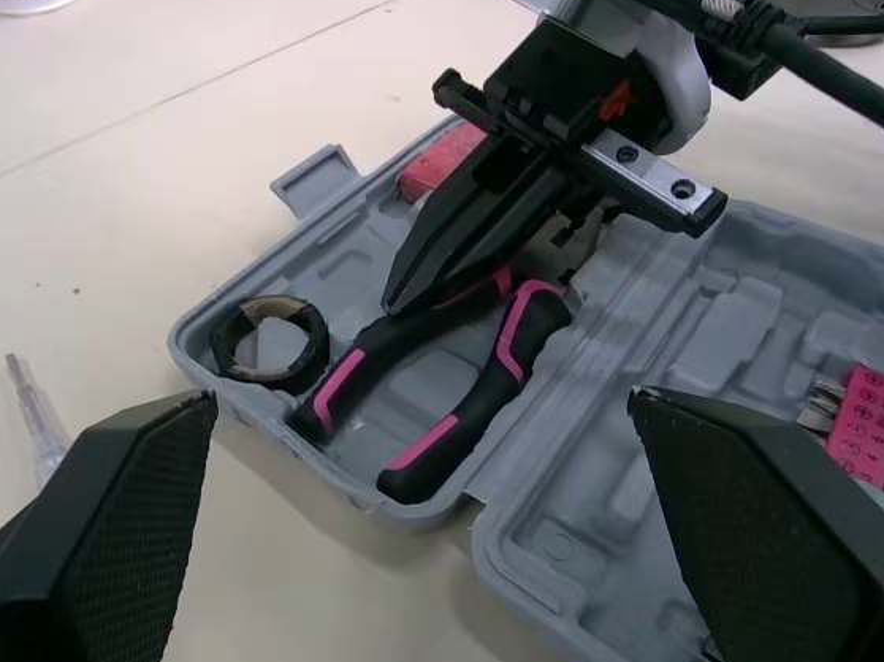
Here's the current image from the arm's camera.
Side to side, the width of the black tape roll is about 0.043 metres.
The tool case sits 0.223 metres from the camera.
